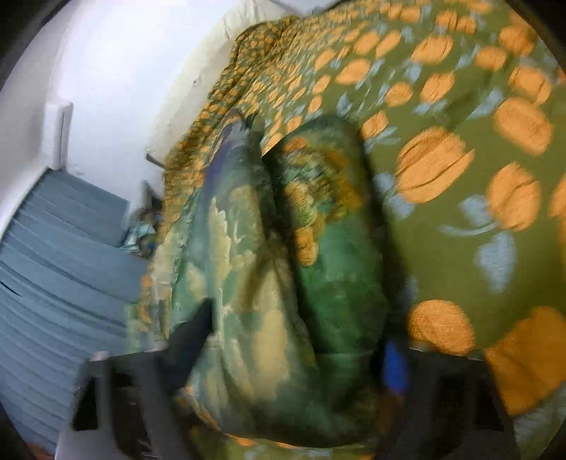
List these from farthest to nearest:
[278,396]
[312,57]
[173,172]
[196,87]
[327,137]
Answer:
[173,172] → [196,87] → [312,57] → [327,137] → [278,396]

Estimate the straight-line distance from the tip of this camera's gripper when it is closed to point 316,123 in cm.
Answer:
13.3

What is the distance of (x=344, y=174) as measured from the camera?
0.12m

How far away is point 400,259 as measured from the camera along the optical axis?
92 millimetres

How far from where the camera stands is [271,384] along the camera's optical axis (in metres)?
0.07

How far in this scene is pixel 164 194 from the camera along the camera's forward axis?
1666 millimetres

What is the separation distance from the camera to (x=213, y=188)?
0.12 m

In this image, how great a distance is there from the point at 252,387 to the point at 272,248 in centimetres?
5.8

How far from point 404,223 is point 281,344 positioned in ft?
0.26

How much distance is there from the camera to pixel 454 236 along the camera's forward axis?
0.07 metres

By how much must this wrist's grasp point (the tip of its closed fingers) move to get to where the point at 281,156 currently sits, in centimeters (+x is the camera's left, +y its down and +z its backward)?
(0.4, -9.6, -1.3)

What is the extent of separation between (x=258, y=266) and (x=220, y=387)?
0.05 m

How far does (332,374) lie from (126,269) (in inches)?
88.90

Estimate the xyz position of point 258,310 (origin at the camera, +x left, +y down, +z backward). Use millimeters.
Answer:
(10, 26, -80)

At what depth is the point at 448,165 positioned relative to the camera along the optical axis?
0.269 ft

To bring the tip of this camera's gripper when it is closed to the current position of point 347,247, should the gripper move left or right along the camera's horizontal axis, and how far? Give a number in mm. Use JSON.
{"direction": "right", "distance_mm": 26}

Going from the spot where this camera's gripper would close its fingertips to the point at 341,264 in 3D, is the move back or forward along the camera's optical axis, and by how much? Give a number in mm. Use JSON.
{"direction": "back", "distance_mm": 41}

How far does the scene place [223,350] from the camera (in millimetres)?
76

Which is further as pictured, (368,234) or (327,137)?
(327,137)

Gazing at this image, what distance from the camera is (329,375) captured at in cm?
7.1

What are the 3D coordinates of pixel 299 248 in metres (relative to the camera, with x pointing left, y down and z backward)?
(-0.006, 0.003, -0.101)

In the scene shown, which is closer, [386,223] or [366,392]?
[366,392]

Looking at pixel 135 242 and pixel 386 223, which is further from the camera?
pixel 135 242

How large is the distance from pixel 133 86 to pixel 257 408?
2.16m

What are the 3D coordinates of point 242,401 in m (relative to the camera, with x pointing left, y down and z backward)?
(0.016, 0.060, -0.066)

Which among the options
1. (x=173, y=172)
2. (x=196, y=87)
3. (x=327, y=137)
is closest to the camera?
(x=327, y=137)

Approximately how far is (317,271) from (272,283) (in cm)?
2.1
